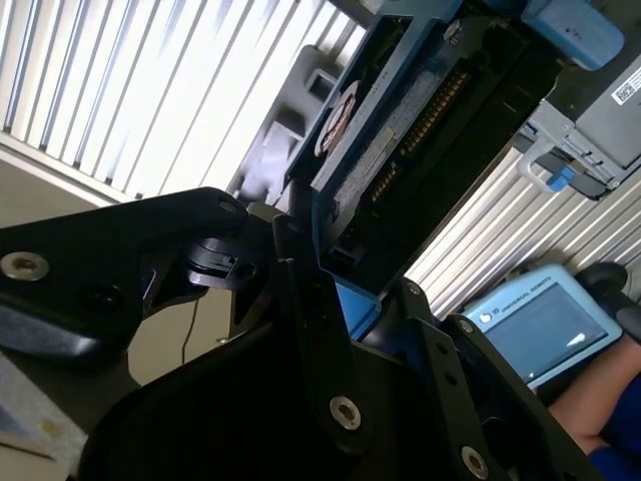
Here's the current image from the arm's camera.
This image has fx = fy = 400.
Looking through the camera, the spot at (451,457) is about 7 centimetres away.
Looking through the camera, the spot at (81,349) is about 6 centimetres away.
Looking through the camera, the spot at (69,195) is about 52 centimetres away.
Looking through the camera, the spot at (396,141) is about 11 centimetres away.
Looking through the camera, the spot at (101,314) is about 7 centimetres away.
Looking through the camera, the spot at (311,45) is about 42 centimetres away.
